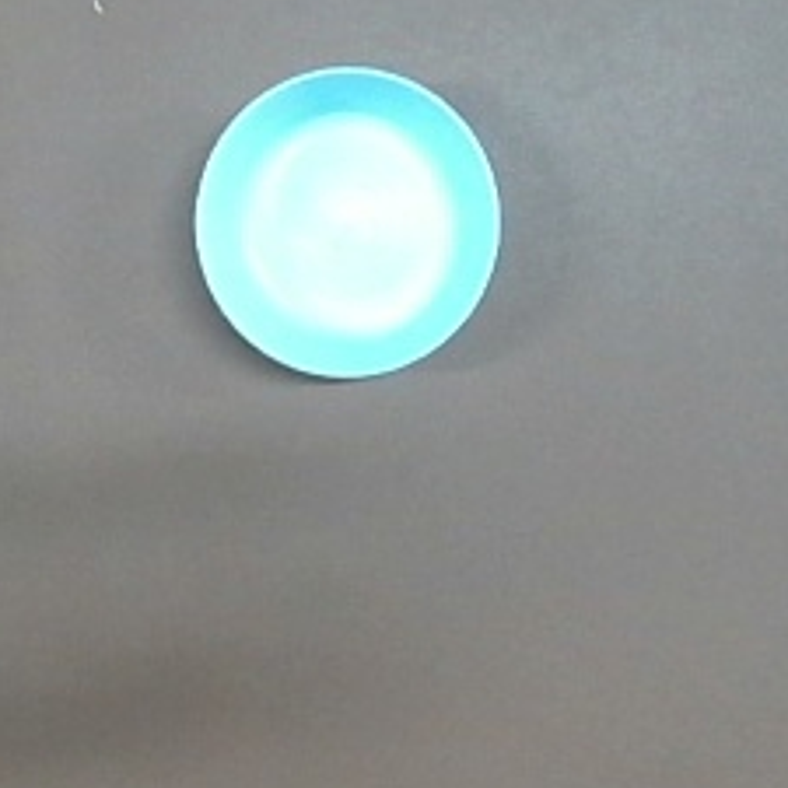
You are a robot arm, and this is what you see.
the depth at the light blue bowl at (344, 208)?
The depth is 22.3 in.
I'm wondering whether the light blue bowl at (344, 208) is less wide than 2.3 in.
No
